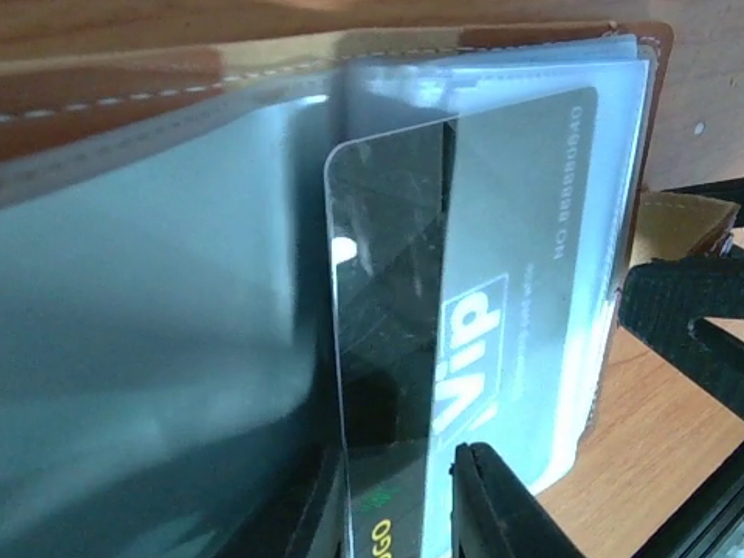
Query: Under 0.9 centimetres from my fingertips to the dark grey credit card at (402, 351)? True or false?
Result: false
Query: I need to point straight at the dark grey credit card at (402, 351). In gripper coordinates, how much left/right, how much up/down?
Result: 0.1 centimetres to the right, 2.0 centimetres up
